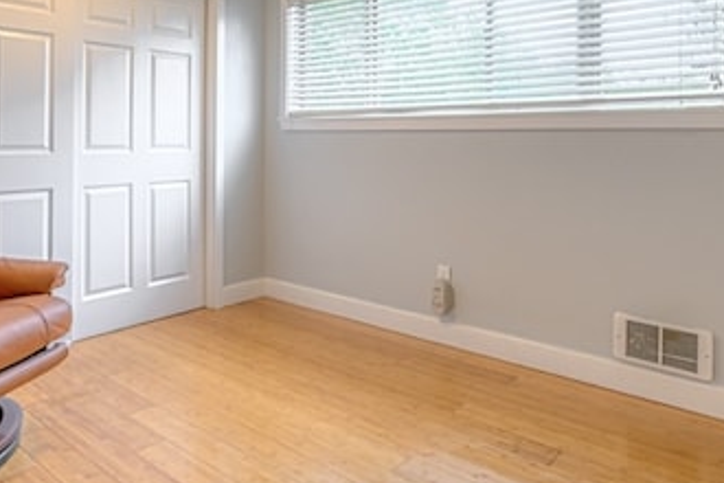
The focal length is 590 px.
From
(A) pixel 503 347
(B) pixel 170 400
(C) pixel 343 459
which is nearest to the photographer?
(C) pixel 343 459

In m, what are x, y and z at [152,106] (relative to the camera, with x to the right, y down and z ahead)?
(-1.28, -0.83, 3.42)

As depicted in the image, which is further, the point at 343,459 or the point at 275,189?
the point at 275,189

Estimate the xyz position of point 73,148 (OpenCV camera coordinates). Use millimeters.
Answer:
(-1544, -503, 3007)

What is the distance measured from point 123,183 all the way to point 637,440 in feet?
9.25

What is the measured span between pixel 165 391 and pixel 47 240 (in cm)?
105

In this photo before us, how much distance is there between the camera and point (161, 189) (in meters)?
3.55

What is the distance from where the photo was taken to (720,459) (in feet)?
7.27

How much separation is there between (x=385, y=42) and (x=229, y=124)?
3.82 feet

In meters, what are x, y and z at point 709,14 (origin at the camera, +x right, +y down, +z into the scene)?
(1.39, -0.92, 2.35)

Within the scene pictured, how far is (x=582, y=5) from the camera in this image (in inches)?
104

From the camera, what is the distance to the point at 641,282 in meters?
2.65

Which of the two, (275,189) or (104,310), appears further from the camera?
(275,189)

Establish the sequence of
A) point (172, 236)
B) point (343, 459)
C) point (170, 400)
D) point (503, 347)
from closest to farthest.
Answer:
point (343, 459), point (170, 400), point (503, 347), point (172, 236)

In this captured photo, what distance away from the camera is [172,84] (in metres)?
3.50

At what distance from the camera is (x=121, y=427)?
2295mm

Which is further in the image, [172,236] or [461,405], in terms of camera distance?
[172,236]

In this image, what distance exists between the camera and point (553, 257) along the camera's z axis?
9.45 feet

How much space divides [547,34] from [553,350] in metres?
1.50

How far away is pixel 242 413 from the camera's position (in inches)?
96.1

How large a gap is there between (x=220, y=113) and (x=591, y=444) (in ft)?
8.99

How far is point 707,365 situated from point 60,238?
3041mm

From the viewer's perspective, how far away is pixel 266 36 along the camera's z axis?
392cm
